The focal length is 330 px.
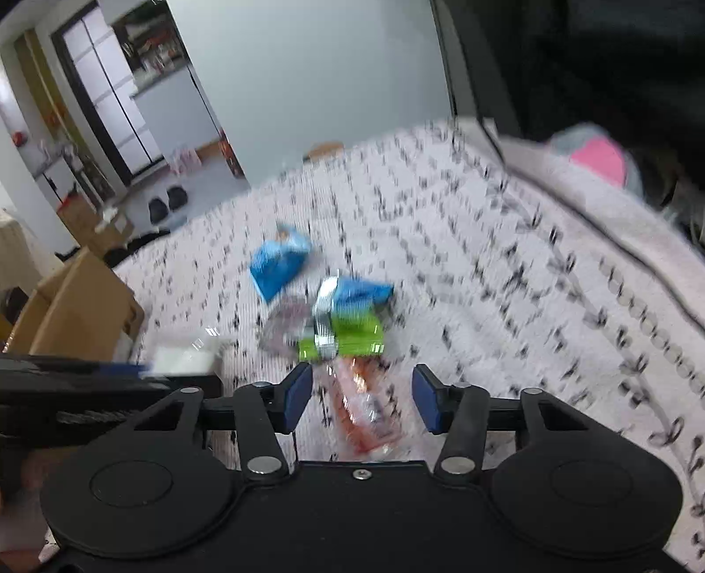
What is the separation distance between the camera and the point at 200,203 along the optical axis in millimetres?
1640

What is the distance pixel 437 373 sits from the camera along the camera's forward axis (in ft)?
0.533

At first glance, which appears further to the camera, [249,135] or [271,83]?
[249,135]

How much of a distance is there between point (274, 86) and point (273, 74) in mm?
52

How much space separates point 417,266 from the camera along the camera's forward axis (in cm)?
22.1

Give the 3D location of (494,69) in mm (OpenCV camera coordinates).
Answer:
(120, -188, 219)

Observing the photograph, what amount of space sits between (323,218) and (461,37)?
8.71 inches

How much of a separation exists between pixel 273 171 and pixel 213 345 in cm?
129.0

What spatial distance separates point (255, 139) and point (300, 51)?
40.9 cm

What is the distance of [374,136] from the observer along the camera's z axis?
4.298ft

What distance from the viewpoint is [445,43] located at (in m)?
1.021

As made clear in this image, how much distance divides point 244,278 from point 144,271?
0.661 ft

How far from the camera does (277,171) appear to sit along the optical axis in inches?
52.80

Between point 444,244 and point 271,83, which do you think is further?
point 271,83

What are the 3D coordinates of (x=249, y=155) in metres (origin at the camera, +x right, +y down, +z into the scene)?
(-0.438, -0.552, 1.269)

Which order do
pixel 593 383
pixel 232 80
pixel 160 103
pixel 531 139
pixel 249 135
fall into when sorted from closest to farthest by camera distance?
1. pixel 593 383
2. pixel 531 139
3. pixel 232 80
4. pixel 249 135
5. pixel 160 103

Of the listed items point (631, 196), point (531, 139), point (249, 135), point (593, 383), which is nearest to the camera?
point (593, 383)

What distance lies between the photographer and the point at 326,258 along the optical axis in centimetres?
25.3

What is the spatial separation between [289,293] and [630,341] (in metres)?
0.233

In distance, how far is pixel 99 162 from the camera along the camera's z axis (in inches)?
90.46

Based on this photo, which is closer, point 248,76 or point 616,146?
point 616,146

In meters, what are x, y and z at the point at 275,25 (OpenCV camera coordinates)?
(-0.291, -0.958, 0.908)

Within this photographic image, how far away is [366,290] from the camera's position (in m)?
0.183
